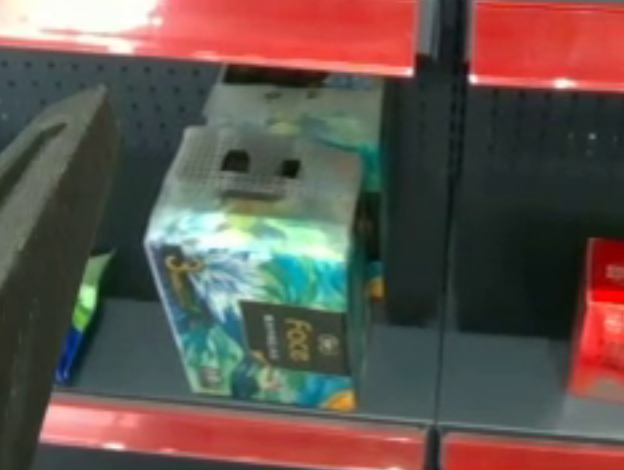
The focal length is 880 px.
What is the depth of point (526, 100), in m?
0.72
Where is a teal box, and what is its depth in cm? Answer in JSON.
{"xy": [252, 236], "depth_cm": 56.3}
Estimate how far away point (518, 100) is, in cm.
72.6
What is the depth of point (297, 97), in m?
0.66
